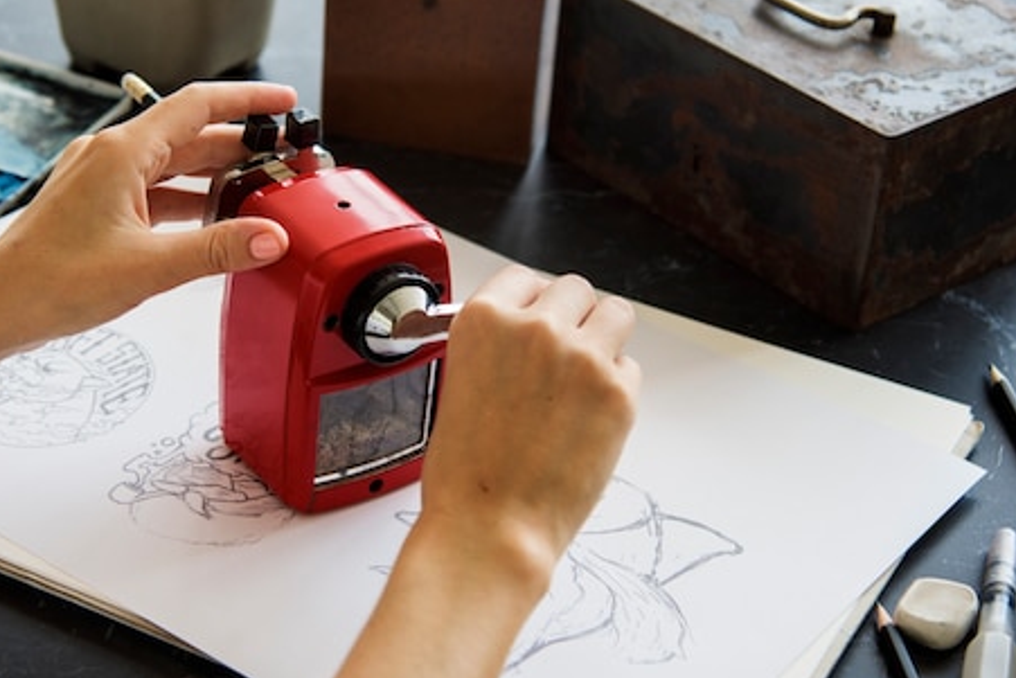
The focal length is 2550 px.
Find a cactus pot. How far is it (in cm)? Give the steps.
Position in the image: (165, 14)
Edge pixels: (57, 12), (271, 14)
Size in pixels = sqrt((271 - 57)^2 + (14 - 12)^2) = 214 px
Actual size: about 9.0 cm
Depth = focal length * actual size / size in pixels = 2550 * 9.0 / 214 = 107.2 cm
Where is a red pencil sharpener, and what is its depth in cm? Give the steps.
Position in the image: (330, 323)
Edge pixels: (312, 116), (343, 503)
Size in pixels = sqrt((343 - 312)^2 + (503 - 116)^2) = 388 px
Actual size: about 13.1 cm
Depth = focal length * actual size / size in pixels = 2550 * 13.1 / 388 = 86.1 cm
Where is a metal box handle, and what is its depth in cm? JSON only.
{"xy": [814, 16], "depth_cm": 97.0}
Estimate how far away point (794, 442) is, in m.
0.91
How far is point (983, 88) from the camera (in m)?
0.94
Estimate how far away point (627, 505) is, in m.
0.88
